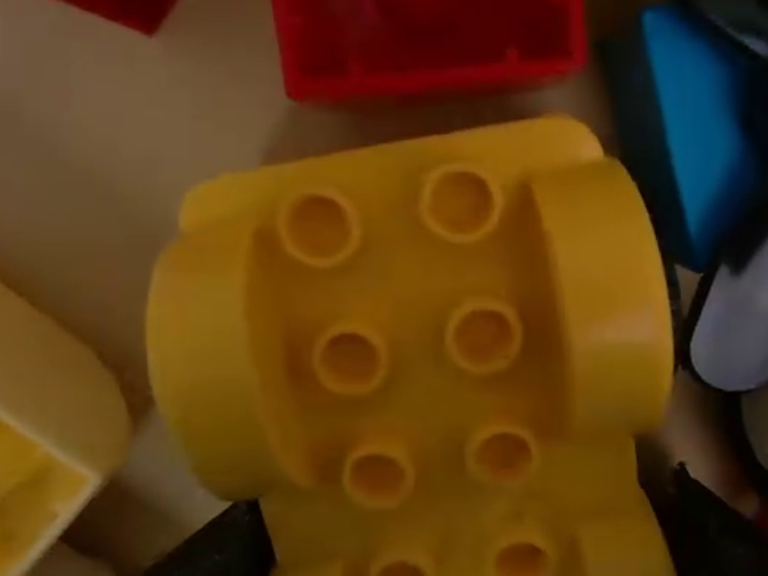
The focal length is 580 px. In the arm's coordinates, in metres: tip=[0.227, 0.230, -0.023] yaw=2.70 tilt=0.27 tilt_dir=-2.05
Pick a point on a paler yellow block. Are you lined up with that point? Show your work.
Paler yellow block: pixel (28, 433)
Spot straight below the gripper: (464, 514)
Offset right in the image ~ -0.057 m
Offset up in the image ~ 0.022 m
Image right, in the arm's axes = (cos(yaw), sin(yaw)) = (cos(2.70), sin(2.70)) = (-0.904, 0.427)
Image up, in the arm's axes = (-sin(yaw), cos(yaw)) = (-0.427, -0.904)
Move = offset right * image right + offset up * image up = -0.057 * (-0.904, 0.427) + 0.022 * (-0.427, -0.904) = (0.042, -0.044) m
Target = tip + move = (0.227, 0.230) + (0.042, -0.044) = (0.269, 0.186) m
Distance to move = sqrt(0.042**2 + (-0.044)**2) = 0.061 m
Lined up (within 0.02 m)? 0.061 >= 0.02, so no
